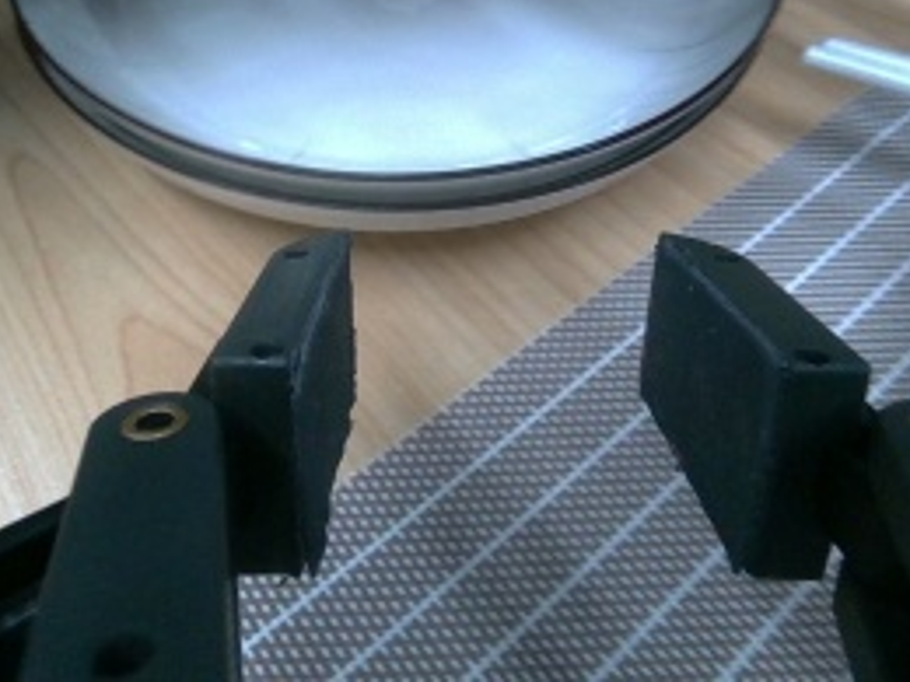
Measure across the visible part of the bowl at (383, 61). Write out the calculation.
Real span ≈ 14.4 cm
Edge pixels: (41, 66), (768, 20)
Span in pixels = √((768 − 41)² + (66 − 20)²) = 728 px
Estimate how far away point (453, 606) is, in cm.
12.5
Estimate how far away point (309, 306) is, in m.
0.079
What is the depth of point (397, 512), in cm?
13.4
